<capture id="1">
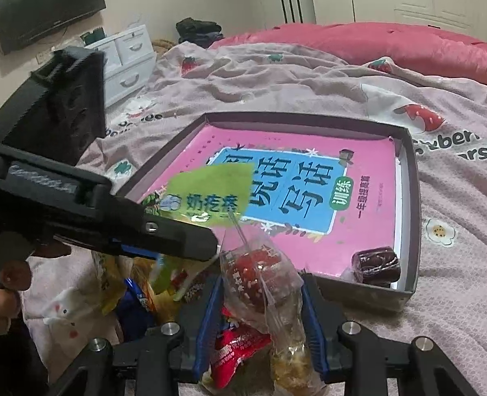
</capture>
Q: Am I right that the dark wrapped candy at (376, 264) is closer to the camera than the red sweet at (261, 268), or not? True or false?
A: False
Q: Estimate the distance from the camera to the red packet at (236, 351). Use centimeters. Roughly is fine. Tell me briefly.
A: Estimated at 11 cm.
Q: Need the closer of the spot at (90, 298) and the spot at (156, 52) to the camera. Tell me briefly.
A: the spot at (90, 298)
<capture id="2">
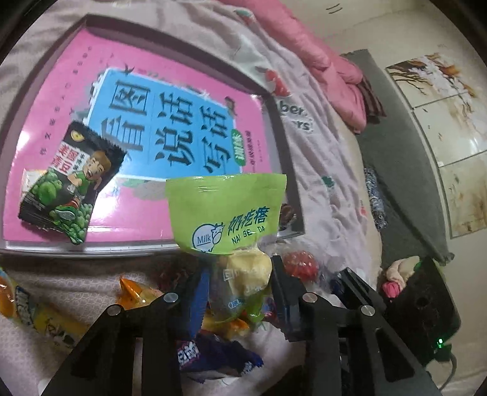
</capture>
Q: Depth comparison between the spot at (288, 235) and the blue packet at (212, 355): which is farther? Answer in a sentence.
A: That's the spot at (288, 235).
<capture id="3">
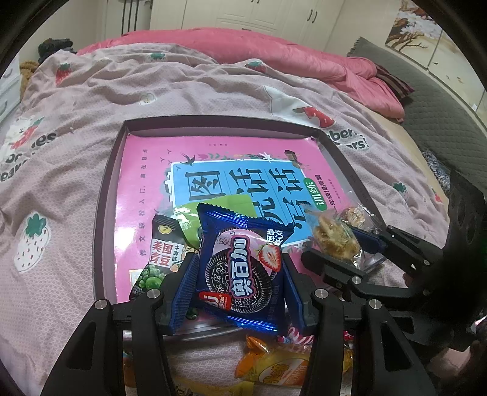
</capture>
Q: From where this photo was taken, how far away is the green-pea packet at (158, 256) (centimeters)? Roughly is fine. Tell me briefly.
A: Depth: 12 cm.
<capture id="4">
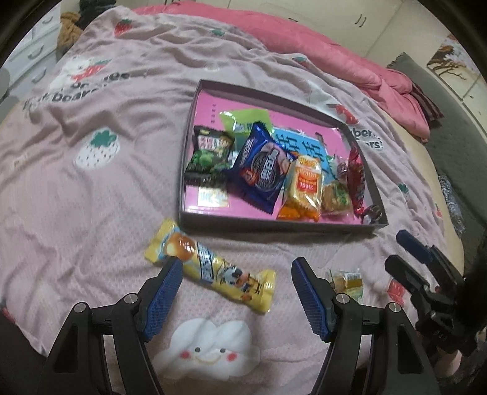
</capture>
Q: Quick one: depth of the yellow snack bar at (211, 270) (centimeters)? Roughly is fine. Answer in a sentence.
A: The camera is 14 cm from the yellow snack bar at (211, 270).
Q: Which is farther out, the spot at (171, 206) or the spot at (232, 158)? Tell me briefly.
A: The spot at (232, 158).
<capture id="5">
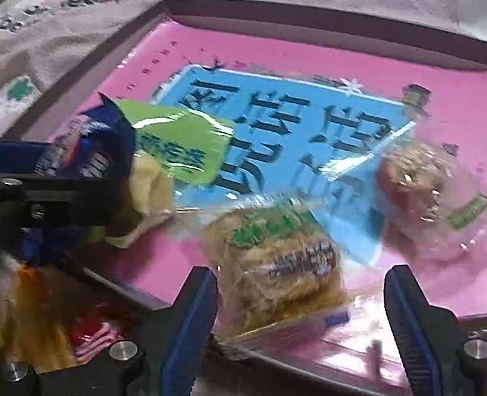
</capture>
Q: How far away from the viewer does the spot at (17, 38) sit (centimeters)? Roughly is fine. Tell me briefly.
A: Close to 35 cm.
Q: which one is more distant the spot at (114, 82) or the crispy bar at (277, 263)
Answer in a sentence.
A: It's the spot at (114, 82).
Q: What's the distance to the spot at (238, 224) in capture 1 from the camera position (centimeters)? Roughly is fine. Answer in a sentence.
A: I'd say 14 cm.
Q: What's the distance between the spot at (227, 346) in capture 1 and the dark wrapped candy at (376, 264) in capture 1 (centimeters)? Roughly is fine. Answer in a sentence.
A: My estimate is 11 cm.
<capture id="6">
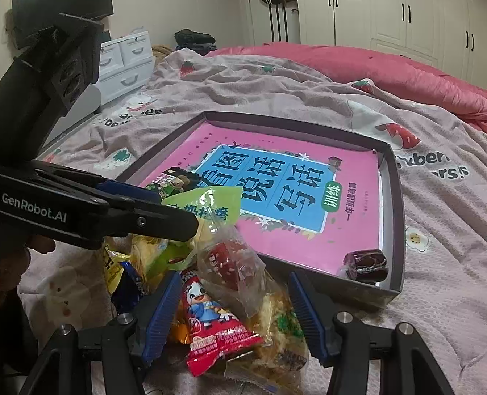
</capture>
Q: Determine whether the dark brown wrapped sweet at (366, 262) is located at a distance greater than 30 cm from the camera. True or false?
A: False
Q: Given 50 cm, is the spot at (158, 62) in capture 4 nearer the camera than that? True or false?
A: True
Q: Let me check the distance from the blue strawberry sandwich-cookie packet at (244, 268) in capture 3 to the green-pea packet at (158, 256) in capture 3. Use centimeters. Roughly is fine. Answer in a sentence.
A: It's about 6 cm.
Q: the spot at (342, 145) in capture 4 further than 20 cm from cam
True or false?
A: True
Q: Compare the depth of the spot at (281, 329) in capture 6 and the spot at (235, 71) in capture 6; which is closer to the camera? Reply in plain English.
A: The spot at (281, 329) in capture 6, by the look of it.
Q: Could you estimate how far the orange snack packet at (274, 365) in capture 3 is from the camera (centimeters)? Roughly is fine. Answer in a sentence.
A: I'd say 9 cm.
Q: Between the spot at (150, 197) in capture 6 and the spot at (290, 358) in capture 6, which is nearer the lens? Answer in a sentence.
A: The spot at (290, 358) in capture 6 is closest.
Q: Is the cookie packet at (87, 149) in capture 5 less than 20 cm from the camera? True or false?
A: True
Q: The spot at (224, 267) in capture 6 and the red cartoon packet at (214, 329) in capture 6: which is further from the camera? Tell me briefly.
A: The spot at (224, 267) in capture 6, by depth.
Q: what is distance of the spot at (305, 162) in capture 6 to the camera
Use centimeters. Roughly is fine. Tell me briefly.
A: Approximately 28 cm.
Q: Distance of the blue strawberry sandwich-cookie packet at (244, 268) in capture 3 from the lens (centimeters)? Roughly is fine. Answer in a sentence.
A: The camera is 10 cm from the blue strawberry sandwich-cookie packet at (244, 268) in capture 3.
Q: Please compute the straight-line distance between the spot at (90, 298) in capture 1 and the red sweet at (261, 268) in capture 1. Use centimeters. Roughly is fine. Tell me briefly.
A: 20 cm
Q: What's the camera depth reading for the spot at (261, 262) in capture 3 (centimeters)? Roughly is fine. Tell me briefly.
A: About 10 cm from the camera.
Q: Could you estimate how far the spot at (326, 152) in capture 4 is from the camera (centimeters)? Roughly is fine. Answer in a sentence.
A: It's about 31 cm away.
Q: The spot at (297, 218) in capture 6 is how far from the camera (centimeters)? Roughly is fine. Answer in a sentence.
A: The depth is 21 cm.
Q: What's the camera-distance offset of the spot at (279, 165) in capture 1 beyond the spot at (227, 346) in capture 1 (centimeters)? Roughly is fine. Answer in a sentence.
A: My estimate is 18 cm.
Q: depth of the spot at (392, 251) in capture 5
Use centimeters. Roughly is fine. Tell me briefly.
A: Close to 16 cm.
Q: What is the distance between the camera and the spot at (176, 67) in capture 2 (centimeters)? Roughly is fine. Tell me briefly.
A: 19 cm.
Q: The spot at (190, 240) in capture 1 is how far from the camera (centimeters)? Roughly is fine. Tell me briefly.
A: 13 cm, roughly.
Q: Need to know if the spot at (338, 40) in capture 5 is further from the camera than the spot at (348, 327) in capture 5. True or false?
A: True
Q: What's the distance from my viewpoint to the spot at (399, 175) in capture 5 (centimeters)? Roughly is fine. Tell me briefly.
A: Estimated at 15 cm.
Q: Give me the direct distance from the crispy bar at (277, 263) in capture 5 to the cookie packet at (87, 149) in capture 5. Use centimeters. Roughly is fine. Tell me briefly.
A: Around 9 cm.
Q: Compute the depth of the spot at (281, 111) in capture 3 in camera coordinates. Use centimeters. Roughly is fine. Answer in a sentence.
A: That's 32 cm.
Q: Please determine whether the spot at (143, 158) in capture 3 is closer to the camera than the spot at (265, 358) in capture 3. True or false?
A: False
